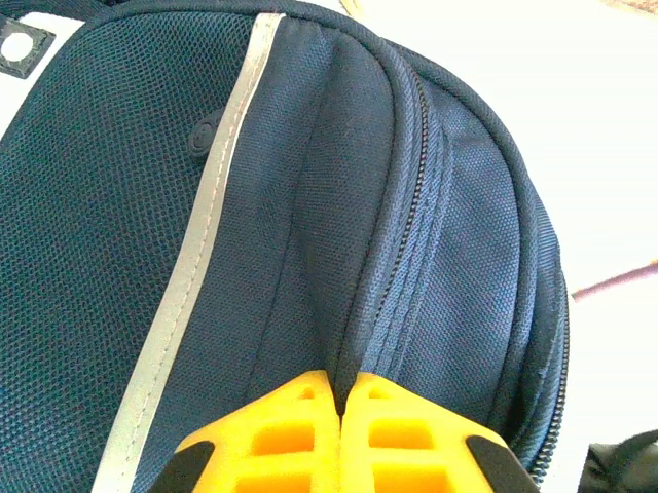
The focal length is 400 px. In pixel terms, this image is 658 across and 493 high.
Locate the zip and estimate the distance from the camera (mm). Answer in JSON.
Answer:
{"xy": [406, 227], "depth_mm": 88}

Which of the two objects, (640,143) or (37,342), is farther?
(640,143)

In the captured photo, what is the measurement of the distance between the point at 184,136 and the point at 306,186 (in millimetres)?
44

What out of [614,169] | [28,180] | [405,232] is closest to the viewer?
[405,232]

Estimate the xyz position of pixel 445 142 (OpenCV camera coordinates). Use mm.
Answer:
(28, -26, 99)

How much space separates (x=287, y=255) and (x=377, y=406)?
1.79 inches

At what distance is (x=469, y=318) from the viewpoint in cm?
9.7

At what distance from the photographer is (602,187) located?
0.554 meters

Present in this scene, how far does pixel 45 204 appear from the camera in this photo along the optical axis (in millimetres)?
122

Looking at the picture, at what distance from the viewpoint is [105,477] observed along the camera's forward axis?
0.340 ft

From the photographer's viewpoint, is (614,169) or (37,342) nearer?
(37,342)

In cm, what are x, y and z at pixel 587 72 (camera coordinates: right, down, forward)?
(37.2, -25.5, 57.7)

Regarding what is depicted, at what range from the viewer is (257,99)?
0.110 meters

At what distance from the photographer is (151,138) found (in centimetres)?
11.8

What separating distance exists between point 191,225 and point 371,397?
6.7cm

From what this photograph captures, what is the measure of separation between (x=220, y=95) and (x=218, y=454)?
9.6cm

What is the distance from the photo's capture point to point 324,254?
93mm

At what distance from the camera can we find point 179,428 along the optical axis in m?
0.104
